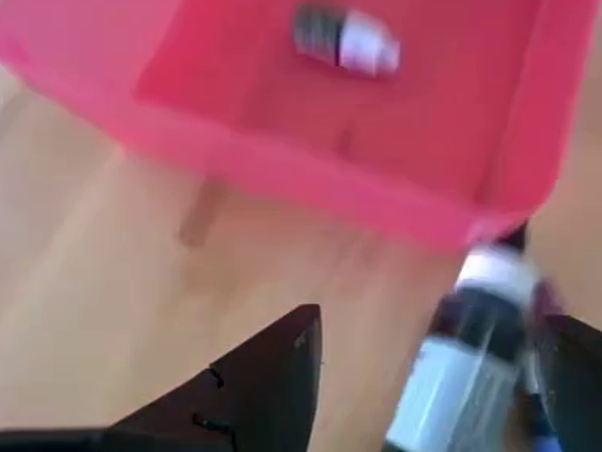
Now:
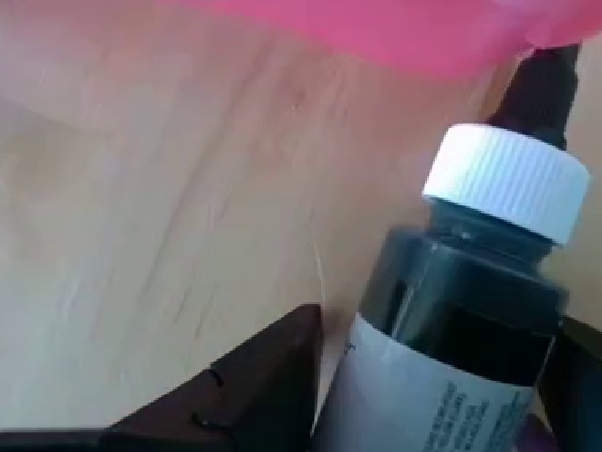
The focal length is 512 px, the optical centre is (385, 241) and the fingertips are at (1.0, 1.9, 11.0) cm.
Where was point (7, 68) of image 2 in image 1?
[223, 241]
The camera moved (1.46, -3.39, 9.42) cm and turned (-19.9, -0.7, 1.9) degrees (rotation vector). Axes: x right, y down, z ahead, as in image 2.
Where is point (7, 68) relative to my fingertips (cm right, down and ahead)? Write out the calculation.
Same point in image 1: (223, 241)
Lens distortion: small
Corrected for the turn = (223, 241) rotated by (19.9, 0.7, -1.9) degrees = (217, 62)
Disparity in x = 217 - 7 = 210 px
Pixels from centre = 217 - 385 = -168 px
Depth = (focal length × move right - pixels from centre × move ahead) / disparity = (512 × 1.46 - (-168) × 9.42) / 210 = (747.52 - (-1582.56)) / 210 = 2330.08 / 210 = 11.1 cm
Right of the camera = (x - centre x) × depth / focal length = (7 - 385) × 11.1 / 512 = -8.2 cm
Down from the camera = (y - centre y) × depth / focal length = (68 - 241) × 11.1 / 512 = -3.8 cm
From the fingertips = (right, down, depth) - fingertips = (-8.2, -3.8, 11.1) - (1.0, 1.9, 11.0) = (-9.2, -5.7, 0.1) cm
Between the fingers? no
